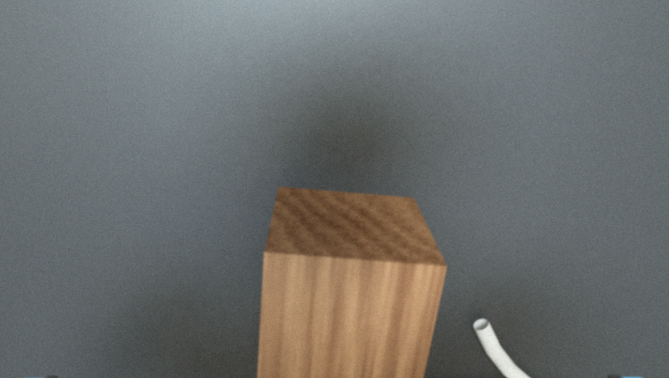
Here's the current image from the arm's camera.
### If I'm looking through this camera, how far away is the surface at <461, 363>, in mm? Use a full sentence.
In this image, the depth of the surface at <461, 363> is roughly 184mm.

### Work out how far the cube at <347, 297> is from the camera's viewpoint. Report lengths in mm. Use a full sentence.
The cube at <347, 297> has a depth from the camera of 120mm.

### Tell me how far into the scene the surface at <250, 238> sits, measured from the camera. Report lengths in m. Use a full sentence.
In camera coordinates, the surface at <250, 238> has a depth of 0.162m.

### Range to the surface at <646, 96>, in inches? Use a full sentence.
The surface at <646, 96> appears at a camera distance of 5.9in.

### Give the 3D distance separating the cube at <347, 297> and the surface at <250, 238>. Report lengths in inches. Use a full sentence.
The actual distance between the cube at <347, 297> and the surface at <250, 238> is close to 2.1in.

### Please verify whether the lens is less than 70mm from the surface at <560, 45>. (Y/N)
N

